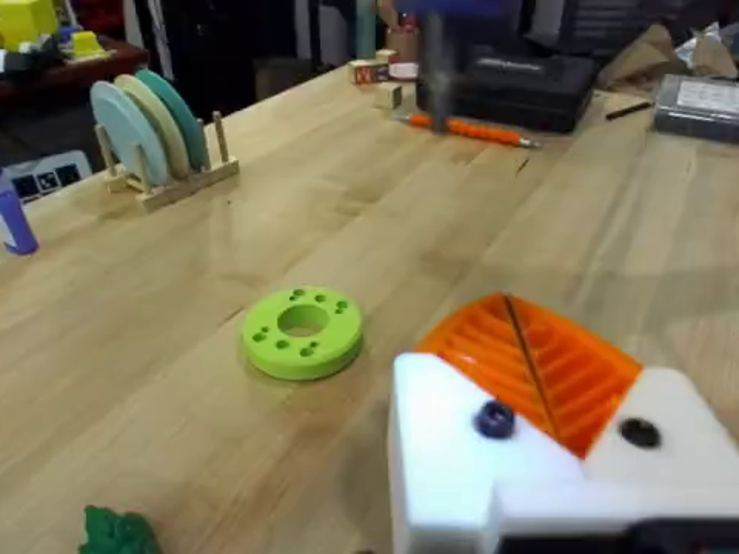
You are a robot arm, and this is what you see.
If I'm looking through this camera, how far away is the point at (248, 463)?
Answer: 33.7cm.
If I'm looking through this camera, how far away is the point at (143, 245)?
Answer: 53.6cm.
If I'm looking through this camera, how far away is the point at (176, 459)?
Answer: 34.1cm.
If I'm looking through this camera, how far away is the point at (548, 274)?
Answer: 49.6cm.
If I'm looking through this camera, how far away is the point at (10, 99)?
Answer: 131.9cm.
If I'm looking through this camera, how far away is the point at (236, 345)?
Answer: 42.3cm.
